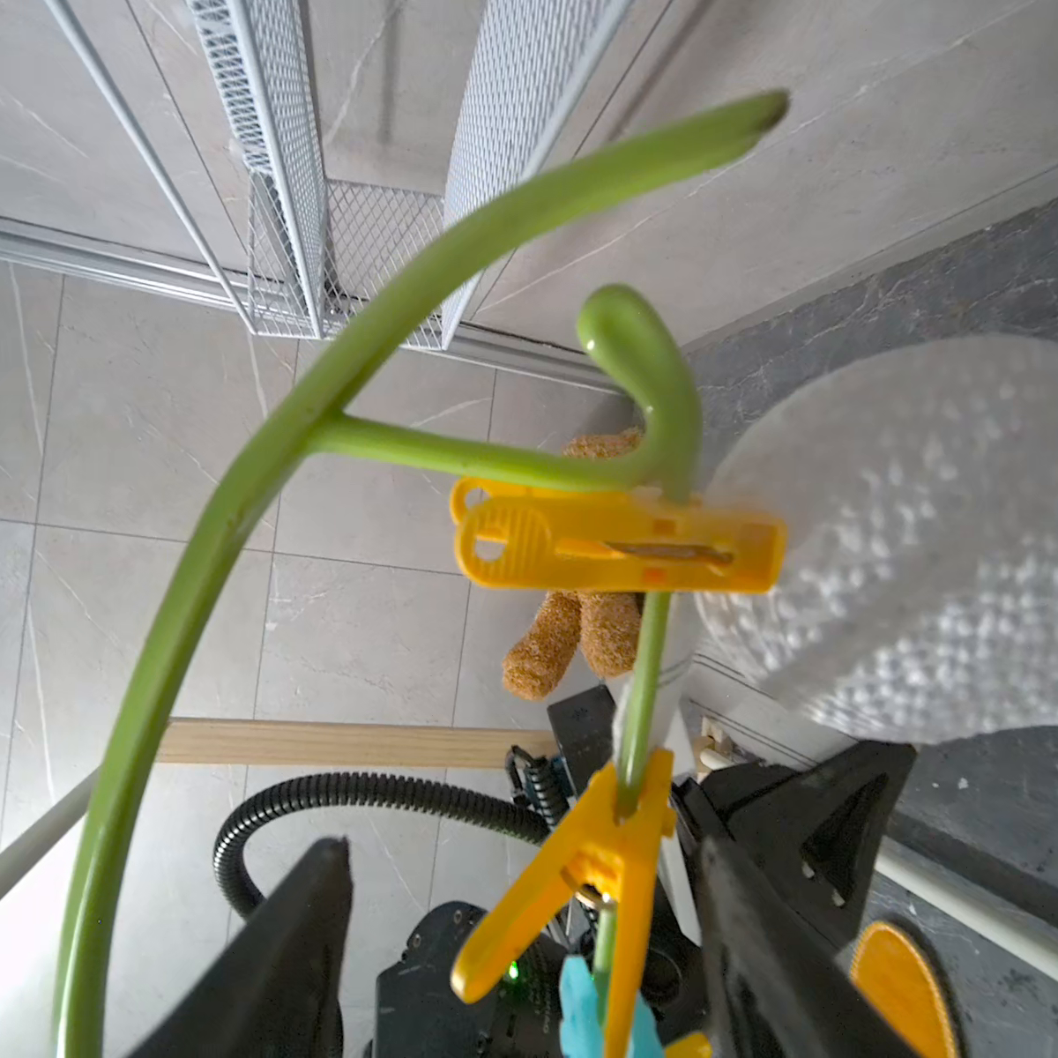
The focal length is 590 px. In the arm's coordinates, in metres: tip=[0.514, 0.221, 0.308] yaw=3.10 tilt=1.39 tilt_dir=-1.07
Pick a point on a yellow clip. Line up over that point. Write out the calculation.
Yellow clip: at (599, 853)
Spot straight below the gripper: (534, 868)
Offset right in the image ≈ -0.026 m, ignoring height (the point only appears right of the landing spot because of the viewpoint)
Offset up in the image ≈ 0.004 m
Image right, in the arm's axes = (cos(yaw), sin(yaw)) = (cos(3.10), sin(3.10)) = (-0.999, 0.042)
Image up, in the arm's axes = (-sin(yaw), cos(yaw)) = (-0.042, -0.999)
Move = offset right × image right + offset up × image up = -0.026 × (-0.999, 0.042) + 0.004 × (-0.042, -0.999) = (0.026, -0.005) m
New position = tip + move = (0.514, 0.221) + (0.026, -0.005) = (0.540, 0.216) m
Length of the move = √(0.026² + (-0.005)²) = 0.026 m
Lined up already (within 0.02 m)? 0.026 ≥ 0.02, so no
